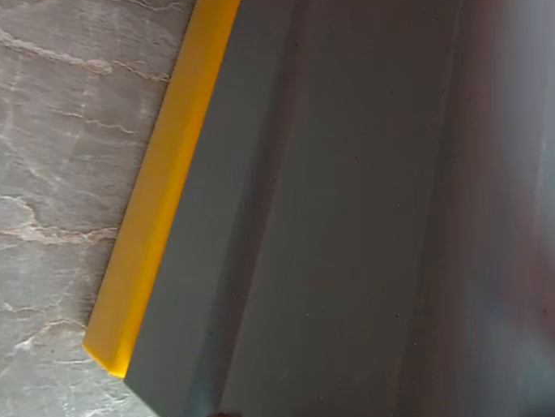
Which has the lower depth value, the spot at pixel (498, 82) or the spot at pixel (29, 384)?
spot at pixel (498, 82)

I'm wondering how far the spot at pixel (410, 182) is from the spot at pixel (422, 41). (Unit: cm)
2.7

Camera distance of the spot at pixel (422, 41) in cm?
9.7

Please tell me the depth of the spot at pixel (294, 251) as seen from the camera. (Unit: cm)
12.1

